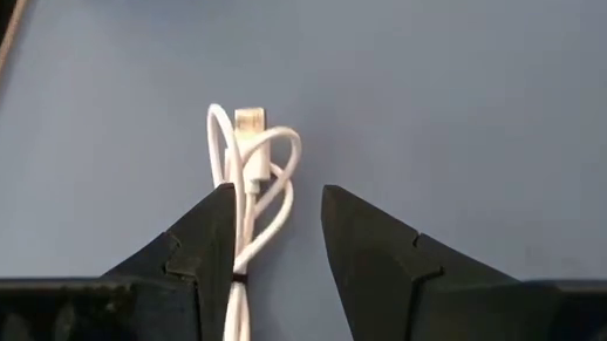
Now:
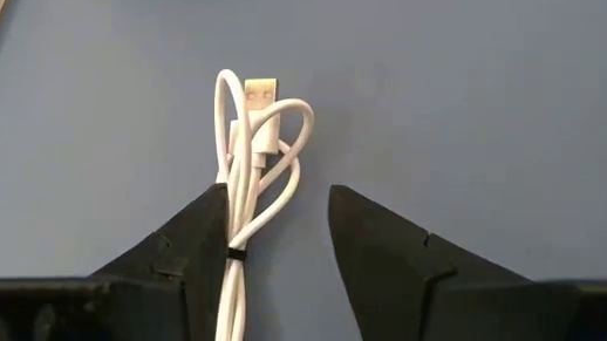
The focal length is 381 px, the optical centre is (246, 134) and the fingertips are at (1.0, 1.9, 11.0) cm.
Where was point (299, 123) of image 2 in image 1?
[288, 149]
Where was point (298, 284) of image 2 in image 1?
[297, 302]
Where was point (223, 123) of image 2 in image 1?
[217, 153]
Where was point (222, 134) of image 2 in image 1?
[216, 163]
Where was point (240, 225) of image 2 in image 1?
[240, 248]
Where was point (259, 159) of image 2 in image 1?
[253, 185]
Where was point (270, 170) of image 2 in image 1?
[264, 195]
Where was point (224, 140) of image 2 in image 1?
[219, 168]
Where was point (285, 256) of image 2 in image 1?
[284, 274]
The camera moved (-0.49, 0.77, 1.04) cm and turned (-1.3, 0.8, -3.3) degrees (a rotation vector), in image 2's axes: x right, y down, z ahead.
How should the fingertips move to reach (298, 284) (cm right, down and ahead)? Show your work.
Same point in image 1: (297, 302)
Lens distortion: small
Corrected for the turn = (297, 302) rotated by (1.3, -0.8, 3.3) degrees = (282, 294)
Shift in x = 282 - 298 = -16 px
Pixels from centre = 282 - 246 = 36 px
Depth = (focal length × move right - pixels from centre × move ahead) / shift = (381 × (-0.49) - 36 × 1.04) / (-16) = (-186.69 - 37.44) / (-16) = -224.13 / (-16) = 14.0 cm
Right of the camera = (x - centre x) × depth / focal length = (298 - 246) × 14.0 / 381 = 1.9 cm
Down from the camera = (y - centre y) × depth / focal length = (284 - 134) × 14.0 / 381 = 5.5 cm
Offset = (right, down, depth) - fingertips = (1.9, 5.5, 14.0) - (1.0, 1.9, 11.0) = (0.9, 3.6, 3.0) cm
Would closing now pinch that exact spot? no
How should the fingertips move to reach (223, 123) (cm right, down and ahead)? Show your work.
Same point in image 1: (217, 153)
Lens distortion: small
Corrected for the turn = (217, 153) rotated by (1.3, -0.8, 3.3) degrees = (211, 143)
Shift in y = 143 - 123 = 20 px
Pixels from centre = 143 - 134 = 9 px
Depth = (focal length × move down - pixels from centre × move ahead) / shift = (381 × 0.77 - 9 × 1.04) / 20 = (293.37 - 9.36) / 20 = 284.01 / 20 = 14.2 cm
Right of the camera = (x - centre x) × depth / focal length = (223 - 246) × 14.2 / 381 = -0.9 cm
Down from the camera = (y - centre y) × depth / focal length = (123 - 134) × 14.2 / 381 = -0.4 cm
Offset = (right, down, depth) - fingertips = (-0.9, -0.4, 14.2) - (1.0, 1.9, 11.0) = (-1.9, -2.3, 3.2) cm
Would closing now pinch that exact spot? no
